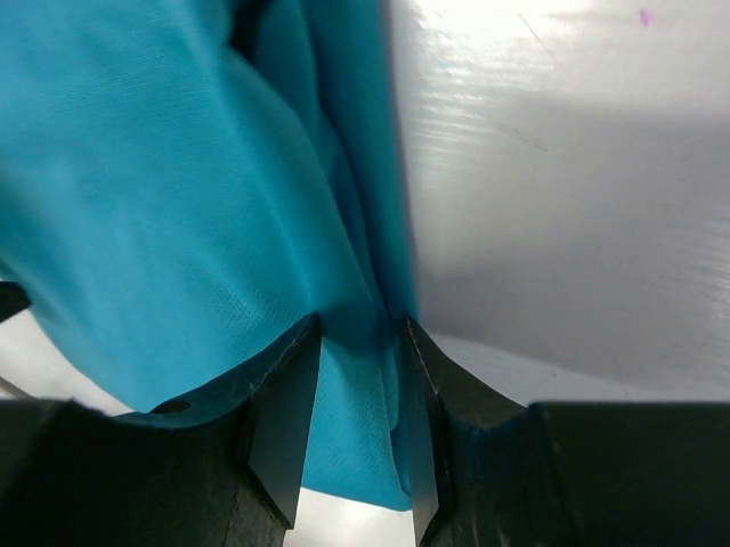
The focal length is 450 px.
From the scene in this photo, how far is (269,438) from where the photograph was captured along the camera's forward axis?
0.088 meters

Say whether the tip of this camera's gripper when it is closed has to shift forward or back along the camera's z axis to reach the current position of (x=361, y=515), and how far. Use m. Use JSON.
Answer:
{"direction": "forward", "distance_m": 0.097}

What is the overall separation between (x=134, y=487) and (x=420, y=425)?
2.24 inches

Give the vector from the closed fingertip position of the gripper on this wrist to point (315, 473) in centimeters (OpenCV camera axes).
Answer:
(-1.8, 6.2, 2.7)

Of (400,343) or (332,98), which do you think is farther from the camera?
(400,343)

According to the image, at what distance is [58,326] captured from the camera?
0.727 ft

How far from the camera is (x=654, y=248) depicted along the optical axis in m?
0.102

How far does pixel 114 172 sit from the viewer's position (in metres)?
0.152

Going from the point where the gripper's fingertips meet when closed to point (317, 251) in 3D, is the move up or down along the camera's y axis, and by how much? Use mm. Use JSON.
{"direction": "up", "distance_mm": 24}

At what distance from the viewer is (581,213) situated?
0.106 m

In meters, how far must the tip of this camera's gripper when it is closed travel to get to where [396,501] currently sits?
0.073

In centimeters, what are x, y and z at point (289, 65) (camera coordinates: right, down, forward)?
(-2.2, -5.2, 11.3)

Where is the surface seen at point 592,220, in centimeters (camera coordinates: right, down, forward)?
(5.2, -1.2, 10.6)

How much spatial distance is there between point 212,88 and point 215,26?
0.58 inches

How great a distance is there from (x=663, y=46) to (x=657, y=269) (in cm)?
4.9

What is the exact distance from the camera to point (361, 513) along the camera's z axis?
24.6 cm

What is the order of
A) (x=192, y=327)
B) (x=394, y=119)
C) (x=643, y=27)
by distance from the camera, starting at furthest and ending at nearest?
(x=192, y=327), (x=394, y=119), (x=643, y=27)

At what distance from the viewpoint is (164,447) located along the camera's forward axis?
4.6cm

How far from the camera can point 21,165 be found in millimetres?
170

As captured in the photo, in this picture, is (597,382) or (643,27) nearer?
(643,27)

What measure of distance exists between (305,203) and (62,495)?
9.3cm

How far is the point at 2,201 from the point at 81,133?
7.2cm

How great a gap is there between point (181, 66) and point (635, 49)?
0.362ft

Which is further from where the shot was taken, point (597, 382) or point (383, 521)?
point (383, 521)

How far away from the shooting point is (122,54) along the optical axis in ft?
0.422

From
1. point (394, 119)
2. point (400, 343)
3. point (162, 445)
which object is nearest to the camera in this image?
point (162, 445)

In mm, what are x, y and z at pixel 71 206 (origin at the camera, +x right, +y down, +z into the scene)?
(-117, -24, 170)
